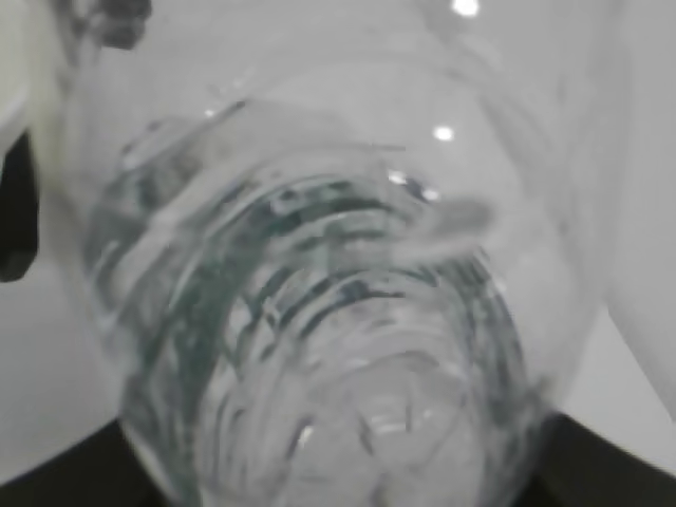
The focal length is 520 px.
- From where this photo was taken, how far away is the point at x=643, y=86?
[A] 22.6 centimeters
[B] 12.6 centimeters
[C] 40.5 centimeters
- C
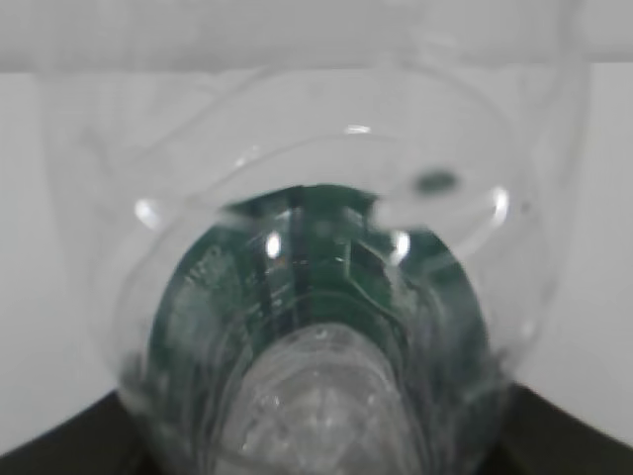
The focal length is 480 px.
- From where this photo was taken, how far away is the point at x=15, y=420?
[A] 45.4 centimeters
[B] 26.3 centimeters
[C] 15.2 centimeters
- C
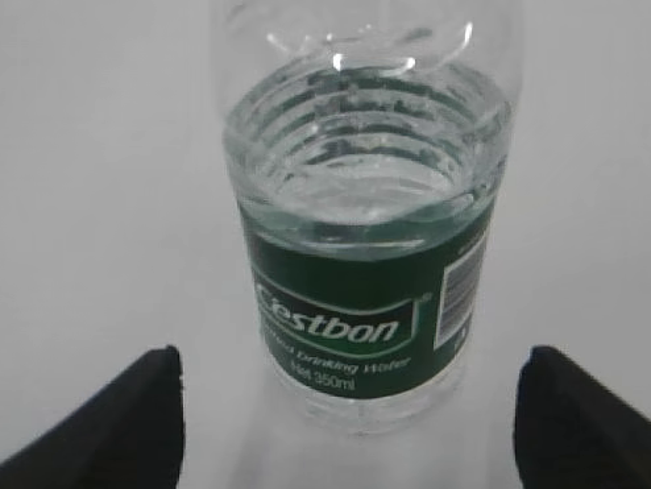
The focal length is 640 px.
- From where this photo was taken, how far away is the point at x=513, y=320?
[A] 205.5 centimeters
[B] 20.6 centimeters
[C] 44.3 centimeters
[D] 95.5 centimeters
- B
